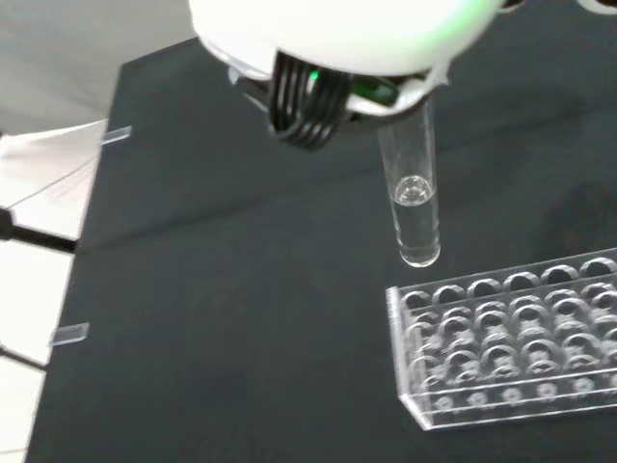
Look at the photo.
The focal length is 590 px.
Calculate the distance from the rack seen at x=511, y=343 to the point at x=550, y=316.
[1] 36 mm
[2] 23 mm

[1]

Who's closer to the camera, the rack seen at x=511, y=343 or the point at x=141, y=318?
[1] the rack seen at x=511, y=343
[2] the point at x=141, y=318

[1]

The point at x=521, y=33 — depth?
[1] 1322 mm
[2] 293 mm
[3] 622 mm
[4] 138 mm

[3]

